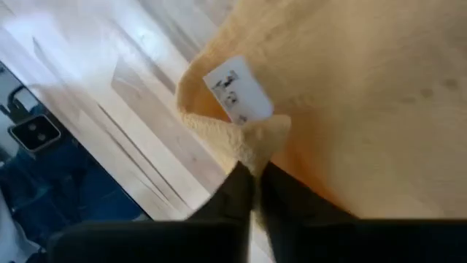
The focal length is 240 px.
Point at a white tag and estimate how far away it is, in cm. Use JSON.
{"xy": [236, 88], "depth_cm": 11.0}
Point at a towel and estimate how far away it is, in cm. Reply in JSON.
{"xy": [357, 62], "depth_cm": 8.5}
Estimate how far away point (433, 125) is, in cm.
8.5
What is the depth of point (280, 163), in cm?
12.5
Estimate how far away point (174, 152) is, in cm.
20.8
